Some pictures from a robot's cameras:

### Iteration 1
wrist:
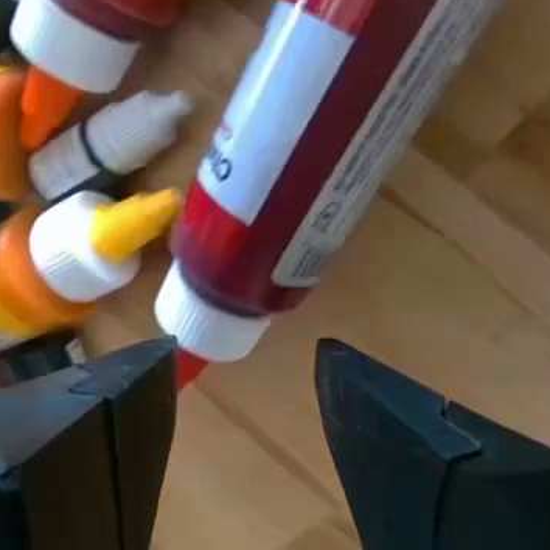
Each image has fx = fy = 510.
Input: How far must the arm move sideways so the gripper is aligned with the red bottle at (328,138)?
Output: right: 0.4 in

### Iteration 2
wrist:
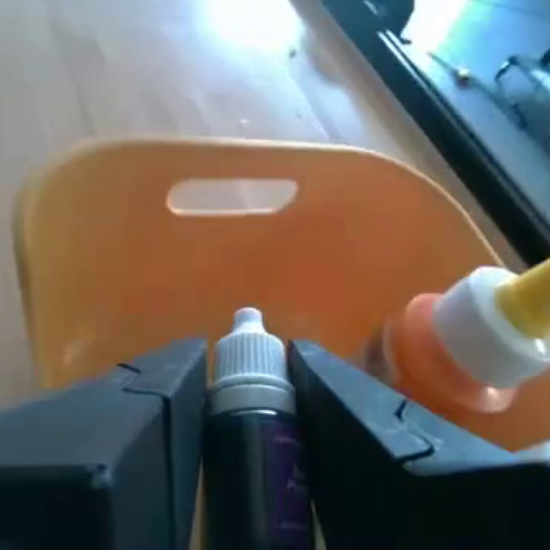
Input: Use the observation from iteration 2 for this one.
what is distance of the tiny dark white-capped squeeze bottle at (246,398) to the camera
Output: 3.5 in
